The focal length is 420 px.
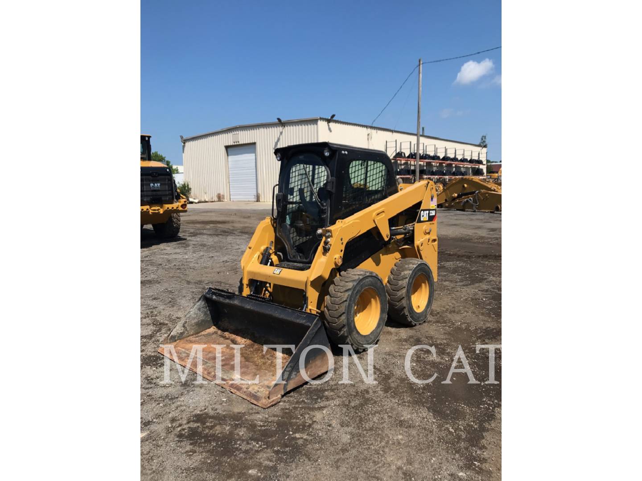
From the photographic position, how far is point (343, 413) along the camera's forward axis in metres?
3.18

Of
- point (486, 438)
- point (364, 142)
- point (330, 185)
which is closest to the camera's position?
point (486, 438)

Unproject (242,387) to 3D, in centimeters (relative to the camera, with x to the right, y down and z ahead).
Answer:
(-65, 122, 348)

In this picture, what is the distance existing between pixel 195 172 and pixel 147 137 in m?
20.4

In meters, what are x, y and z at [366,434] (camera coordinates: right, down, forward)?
(0.32, 1.35, 2.93)

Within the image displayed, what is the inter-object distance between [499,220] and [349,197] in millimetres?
14078

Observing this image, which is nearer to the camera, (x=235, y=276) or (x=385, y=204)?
(x=385, y=204)

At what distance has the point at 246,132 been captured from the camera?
27.2 meters

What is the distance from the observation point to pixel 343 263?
4.54 m

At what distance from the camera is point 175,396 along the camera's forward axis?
137 inches

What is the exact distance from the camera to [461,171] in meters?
37.2

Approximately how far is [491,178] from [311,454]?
106 ft

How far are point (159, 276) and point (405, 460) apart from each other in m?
6.10

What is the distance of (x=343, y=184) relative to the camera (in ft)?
14.9

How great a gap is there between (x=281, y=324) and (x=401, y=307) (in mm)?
1511

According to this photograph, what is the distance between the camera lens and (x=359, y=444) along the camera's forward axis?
111 inches

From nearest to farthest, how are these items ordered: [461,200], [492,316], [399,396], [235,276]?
[399,396], [492,316], [235,276], [461,200]

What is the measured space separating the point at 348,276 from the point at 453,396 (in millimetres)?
1404

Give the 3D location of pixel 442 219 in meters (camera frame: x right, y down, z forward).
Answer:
(5.17, -0.90, 17.83)

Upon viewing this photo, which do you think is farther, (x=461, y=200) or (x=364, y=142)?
(x=364, y=142)

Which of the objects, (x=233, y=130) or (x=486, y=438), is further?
(x=233, y=130)

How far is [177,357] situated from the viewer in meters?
4.11

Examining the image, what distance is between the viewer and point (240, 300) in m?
4.40
